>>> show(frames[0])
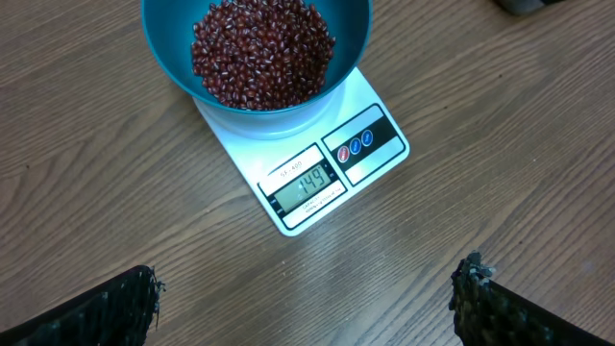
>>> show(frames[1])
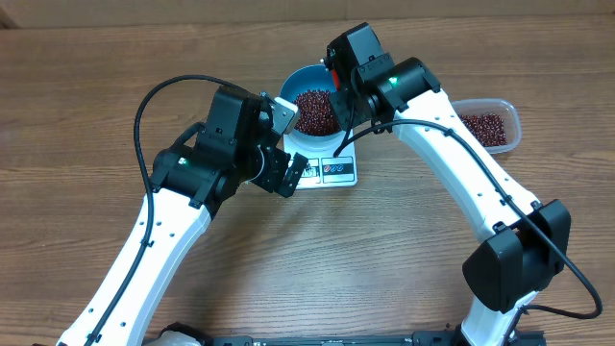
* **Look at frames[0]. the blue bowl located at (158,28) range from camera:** 0.228 metres
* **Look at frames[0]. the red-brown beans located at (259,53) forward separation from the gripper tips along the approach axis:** 0.210 metres
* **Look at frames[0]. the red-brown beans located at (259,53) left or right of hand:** left
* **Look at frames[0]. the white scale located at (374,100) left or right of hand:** right
